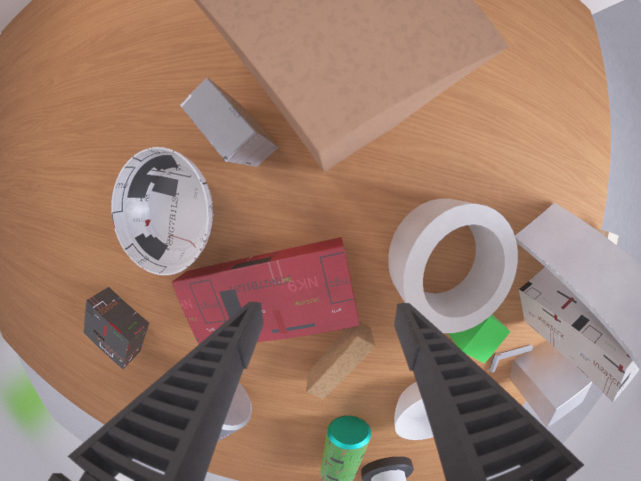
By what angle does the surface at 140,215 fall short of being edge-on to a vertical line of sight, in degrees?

37°

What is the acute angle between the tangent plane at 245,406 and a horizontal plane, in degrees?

89°

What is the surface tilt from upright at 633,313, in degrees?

20°

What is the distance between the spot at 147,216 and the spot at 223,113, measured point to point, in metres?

0.145 meters

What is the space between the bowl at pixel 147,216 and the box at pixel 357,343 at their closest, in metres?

0.143 meters

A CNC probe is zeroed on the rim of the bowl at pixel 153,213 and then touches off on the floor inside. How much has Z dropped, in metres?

0.035 meters

